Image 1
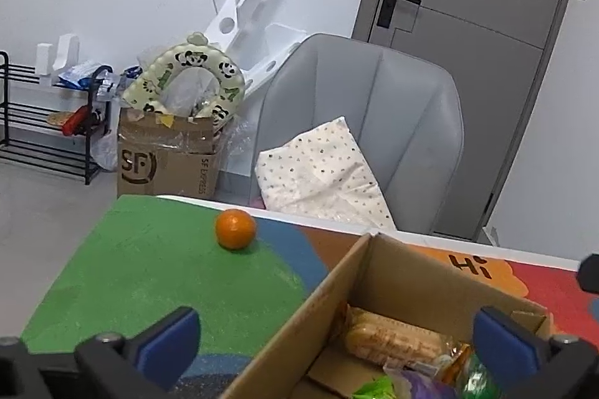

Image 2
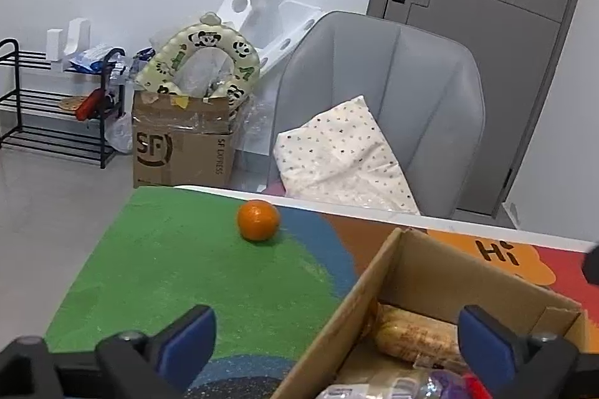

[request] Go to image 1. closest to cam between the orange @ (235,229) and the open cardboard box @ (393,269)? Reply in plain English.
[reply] Looking at the orange @ (235,229) and the open cardboard box @ (393,269), the camera sits closer to the open cardboard box.
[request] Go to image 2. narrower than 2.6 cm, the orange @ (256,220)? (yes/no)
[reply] no
